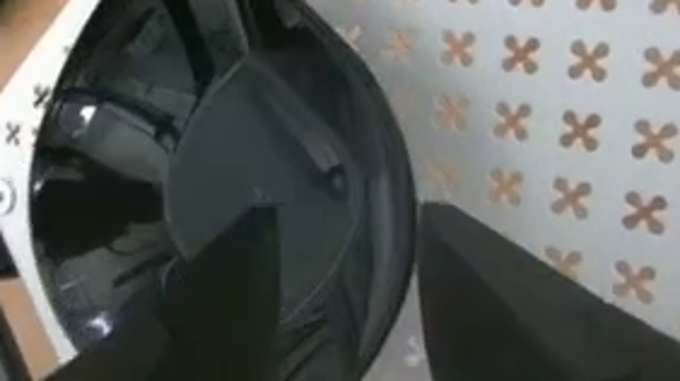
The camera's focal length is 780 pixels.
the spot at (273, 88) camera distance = 13 cm
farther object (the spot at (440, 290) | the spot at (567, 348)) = The spot at (440, 290)
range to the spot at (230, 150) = 13 cm
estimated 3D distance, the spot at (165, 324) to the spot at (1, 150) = 17 cm
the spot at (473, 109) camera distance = 14 cm
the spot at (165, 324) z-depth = 7 cm
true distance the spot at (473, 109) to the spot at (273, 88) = 4 cm
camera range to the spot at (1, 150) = 21 cm
